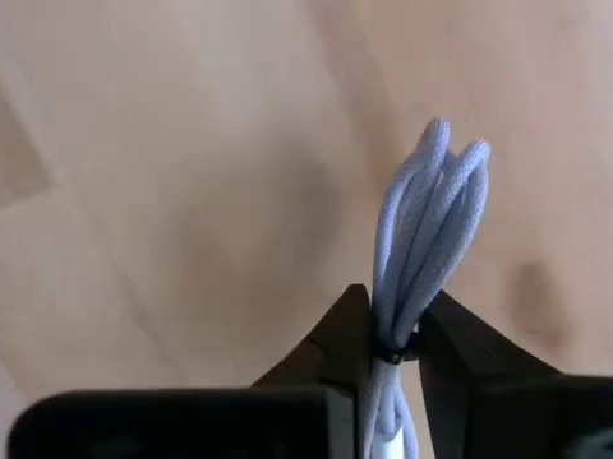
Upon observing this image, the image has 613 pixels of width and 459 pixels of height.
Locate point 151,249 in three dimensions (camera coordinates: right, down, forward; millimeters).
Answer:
(-43, 6, 121)

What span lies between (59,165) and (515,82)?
0.128m

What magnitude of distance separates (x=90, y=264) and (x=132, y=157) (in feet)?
0.107

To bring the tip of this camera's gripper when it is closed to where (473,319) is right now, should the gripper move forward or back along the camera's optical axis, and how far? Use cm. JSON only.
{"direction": "back", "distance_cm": 2.8}

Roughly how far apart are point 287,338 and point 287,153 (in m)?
0.054

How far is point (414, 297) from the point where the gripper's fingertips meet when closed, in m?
0.022

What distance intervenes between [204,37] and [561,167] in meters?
0.107

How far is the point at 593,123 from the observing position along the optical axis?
114 mm

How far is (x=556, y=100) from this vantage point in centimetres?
11.3

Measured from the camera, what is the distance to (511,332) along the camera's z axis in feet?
0.410

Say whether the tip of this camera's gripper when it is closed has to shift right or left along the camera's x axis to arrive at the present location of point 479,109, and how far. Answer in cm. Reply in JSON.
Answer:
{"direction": "right", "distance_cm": 2.8}

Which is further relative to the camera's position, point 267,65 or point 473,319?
point 267,65

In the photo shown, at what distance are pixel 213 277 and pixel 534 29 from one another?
0.115 metres

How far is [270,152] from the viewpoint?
0.117 meters

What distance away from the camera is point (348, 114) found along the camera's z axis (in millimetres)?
115

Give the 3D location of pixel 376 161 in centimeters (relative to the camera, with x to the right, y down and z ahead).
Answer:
(2.0, -1.9, 11.7)

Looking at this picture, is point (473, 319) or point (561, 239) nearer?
point (473, 319)

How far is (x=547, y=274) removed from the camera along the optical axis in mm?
122

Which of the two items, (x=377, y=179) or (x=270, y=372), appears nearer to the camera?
(x=270, y=372)

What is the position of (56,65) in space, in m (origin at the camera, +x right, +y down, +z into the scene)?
(-0.064, -0.042, 0.114)

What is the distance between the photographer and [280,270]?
122mm

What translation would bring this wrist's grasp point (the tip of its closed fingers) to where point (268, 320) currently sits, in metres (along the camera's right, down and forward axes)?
(-0.032, 0.008, 0.017)

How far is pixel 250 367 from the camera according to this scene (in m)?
0.127

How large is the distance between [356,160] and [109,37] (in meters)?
0.072

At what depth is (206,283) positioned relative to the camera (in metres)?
0.123
